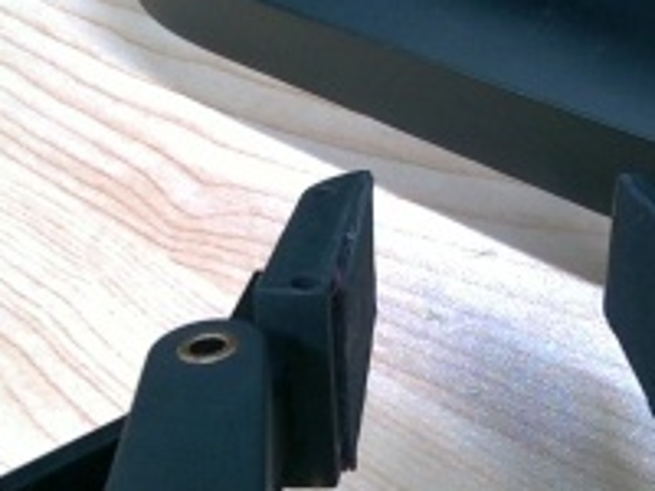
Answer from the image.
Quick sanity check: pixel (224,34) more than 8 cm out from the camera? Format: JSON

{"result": true}

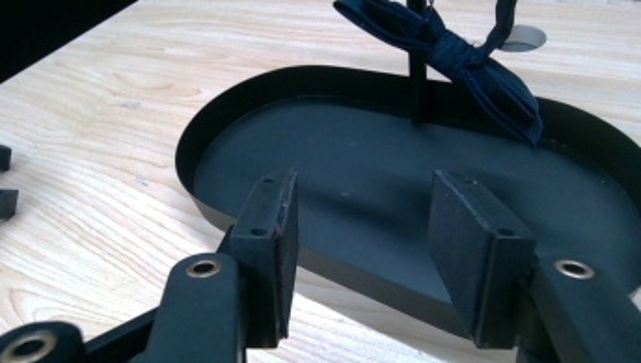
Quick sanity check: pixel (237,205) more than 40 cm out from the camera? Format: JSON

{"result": false}

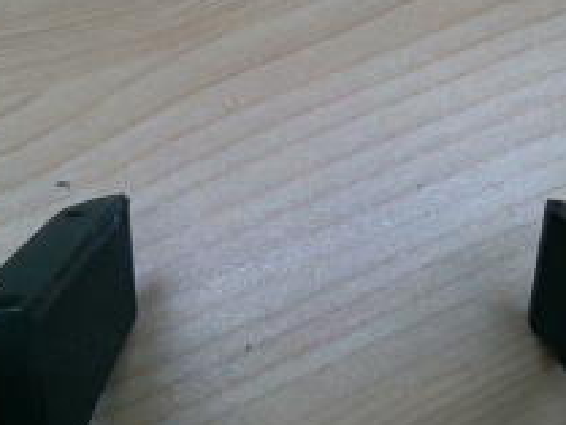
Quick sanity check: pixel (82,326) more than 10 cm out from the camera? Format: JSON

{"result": false}

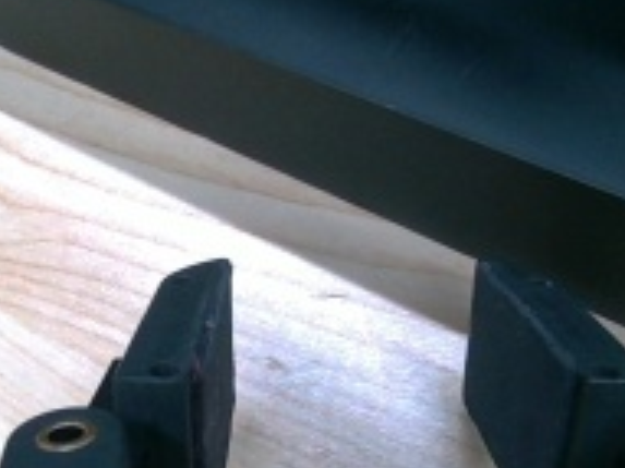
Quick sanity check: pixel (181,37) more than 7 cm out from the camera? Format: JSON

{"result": true}

